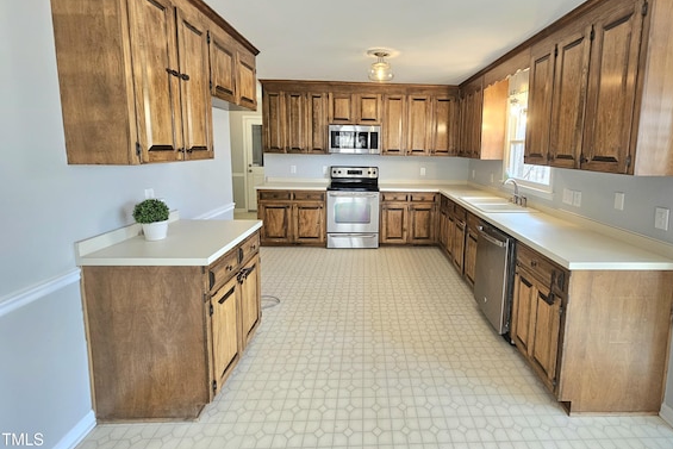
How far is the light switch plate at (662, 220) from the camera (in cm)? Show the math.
Edges: (662, 207), (660, 230)
Actual span: about 13.1 cm
Span in pixels = sqrt((662 - 660)^2 + (230 - 207)^2) = 23 px
Focal length: about 320 px
Distance = focal length * actual span / span in pixels = 320 * 13.1 / 23 = 182.3 cm
